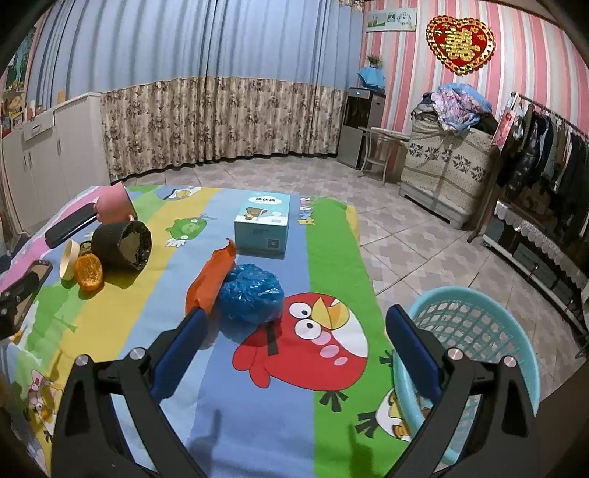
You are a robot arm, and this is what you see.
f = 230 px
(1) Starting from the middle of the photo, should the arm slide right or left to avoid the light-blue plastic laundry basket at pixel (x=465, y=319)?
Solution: left
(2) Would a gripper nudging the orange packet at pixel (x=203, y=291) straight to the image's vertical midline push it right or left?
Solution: right
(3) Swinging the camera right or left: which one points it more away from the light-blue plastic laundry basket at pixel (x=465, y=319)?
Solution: left
